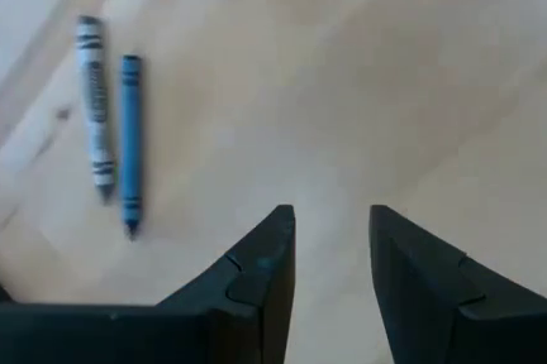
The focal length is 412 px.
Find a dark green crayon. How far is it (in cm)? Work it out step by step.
Pixel: (129, 143)
Endpoints: (130, 56), (130, 236)
Size in the image = 236 - 56 = 180 px
Actual size ≈ 9.0 cm
Depth = focal length * actual size / size in the image = 412 * 9.0 / 180 = 20.6 cm
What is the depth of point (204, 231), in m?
0.201
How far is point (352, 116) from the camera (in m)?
0.172
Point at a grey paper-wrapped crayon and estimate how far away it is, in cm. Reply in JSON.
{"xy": [95, 104], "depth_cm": 19.8}
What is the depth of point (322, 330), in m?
0.194
